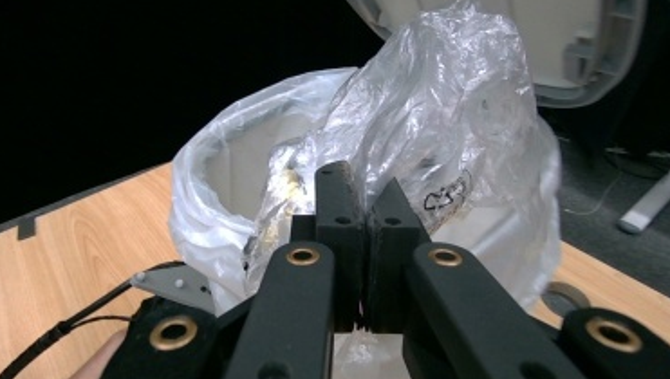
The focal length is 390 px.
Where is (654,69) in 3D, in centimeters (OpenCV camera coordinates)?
(120.4, -45.4, 151.4)

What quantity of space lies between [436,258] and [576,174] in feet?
6.088

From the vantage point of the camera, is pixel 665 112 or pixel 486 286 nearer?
pixel 486 286

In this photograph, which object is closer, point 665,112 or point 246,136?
point 246,136

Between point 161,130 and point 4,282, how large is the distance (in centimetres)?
68.2

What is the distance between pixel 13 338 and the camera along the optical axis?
1.302ft

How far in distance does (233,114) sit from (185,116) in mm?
907

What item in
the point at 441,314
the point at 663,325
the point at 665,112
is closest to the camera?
the point at 441,314

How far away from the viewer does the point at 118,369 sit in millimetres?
50

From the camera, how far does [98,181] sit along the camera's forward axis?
1.040 meters

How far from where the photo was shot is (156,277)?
26.8cm

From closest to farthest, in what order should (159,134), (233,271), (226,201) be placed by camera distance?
1. (233,271)
2. (226,201)
3. (159,134)

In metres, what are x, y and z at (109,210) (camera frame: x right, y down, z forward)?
(-0.326, 0.030, 0.550)

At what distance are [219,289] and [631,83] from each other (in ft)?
5.123

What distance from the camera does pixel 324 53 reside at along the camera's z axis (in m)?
1.251

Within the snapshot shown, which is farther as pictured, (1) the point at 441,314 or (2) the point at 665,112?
(2) the point at 665,112

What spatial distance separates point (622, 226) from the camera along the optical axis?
1399mm

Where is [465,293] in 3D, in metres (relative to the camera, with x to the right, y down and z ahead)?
(0.021, 0.017, 0.064)

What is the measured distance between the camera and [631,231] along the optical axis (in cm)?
138.6

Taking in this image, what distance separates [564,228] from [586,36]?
4.685ft

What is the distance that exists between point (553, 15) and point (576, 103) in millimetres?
58

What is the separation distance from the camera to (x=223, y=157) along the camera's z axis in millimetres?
258

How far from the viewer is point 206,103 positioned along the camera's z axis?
3.634 feet
